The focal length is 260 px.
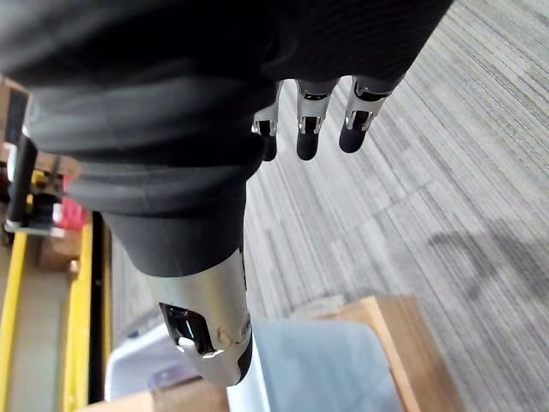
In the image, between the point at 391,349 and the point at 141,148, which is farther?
the point at 391,349

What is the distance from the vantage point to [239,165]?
62 millimetres

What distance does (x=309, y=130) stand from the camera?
16.0cm

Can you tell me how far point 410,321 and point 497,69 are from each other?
0.530 m

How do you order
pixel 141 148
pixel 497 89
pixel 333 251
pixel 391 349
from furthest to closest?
pixel 333 251 > pixel 497 89 > pixel 391 349 > pixel 141 148

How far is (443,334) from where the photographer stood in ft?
1.723

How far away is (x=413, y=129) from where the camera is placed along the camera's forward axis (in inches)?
24.55

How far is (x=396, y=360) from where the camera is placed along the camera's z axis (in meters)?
0.418

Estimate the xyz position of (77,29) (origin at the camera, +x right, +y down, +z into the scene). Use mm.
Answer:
(-28, -27, 38)

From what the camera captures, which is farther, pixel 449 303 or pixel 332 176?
pixel 332 176

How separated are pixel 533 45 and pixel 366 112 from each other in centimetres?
63.5

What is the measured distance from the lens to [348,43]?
63 millimetres

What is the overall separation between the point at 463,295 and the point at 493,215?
0.164 m

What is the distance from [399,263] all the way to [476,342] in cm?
19.1

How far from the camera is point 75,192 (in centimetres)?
6.0

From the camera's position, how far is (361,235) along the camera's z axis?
678mm

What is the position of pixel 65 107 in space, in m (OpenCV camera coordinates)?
(-0.037, -0.019, 0.048)

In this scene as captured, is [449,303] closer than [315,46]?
No

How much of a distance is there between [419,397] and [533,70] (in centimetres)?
61.5

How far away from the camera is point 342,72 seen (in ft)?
0.239

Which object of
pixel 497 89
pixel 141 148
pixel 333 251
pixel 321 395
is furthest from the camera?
pixel 333 251

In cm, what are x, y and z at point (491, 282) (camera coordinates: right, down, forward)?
(41.1, 12.7, 48.6)

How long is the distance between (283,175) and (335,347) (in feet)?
2.128
